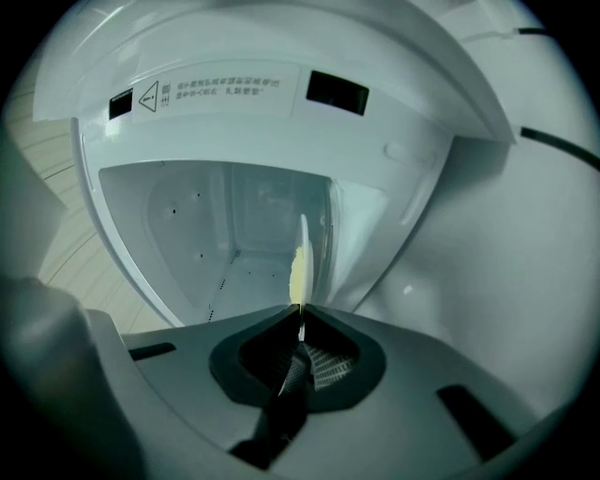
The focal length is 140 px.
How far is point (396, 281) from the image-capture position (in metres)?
0.103

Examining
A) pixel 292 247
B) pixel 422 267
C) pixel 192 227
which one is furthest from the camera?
pixel 292 247

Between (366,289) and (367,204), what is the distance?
0.068 m

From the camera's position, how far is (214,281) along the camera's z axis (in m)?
0.269

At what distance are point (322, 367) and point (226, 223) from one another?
0.334 m

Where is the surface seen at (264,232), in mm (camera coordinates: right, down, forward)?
(-96, -18, 371)

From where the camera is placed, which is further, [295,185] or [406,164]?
[295,185]

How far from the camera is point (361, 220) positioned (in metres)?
0.085

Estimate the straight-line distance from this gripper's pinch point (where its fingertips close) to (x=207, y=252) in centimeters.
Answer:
23.7

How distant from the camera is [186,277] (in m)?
0.176

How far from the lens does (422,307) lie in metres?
0.093

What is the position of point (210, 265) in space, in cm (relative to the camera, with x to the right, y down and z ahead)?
(-18.8, 5.6, 26.4)

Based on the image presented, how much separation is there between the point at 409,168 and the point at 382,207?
0.077 ft

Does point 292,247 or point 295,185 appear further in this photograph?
point 292,247

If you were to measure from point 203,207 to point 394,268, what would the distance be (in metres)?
0.294

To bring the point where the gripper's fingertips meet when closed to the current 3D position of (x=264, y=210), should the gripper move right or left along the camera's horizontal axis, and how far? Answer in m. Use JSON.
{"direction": "left", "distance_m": 0.081}

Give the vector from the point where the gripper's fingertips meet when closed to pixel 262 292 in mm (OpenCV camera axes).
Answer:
(-82, 74, 209)

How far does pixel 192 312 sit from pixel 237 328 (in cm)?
18.6

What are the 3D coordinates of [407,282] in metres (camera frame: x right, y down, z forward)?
(0.082, 0.034, 0.092)

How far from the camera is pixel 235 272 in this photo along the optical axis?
33.2 centimetres

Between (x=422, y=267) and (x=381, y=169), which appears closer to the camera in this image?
(x=381, y=169)

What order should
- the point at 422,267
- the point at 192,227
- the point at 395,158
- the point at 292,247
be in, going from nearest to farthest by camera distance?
1. the point at 395,158
2. the point at 422,267
3. the point at 192,227
4. the point at 292,247

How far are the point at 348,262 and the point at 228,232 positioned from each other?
32.3 centimetres

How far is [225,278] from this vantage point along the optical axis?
0.304 metres

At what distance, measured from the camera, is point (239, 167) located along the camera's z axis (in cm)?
27.0

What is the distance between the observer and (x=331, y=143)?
1.91 inches

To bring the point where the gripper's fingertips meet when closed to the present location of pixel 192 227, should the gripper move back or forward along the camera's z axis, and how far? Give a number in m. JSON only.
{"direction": "forward", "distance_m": 0.095}
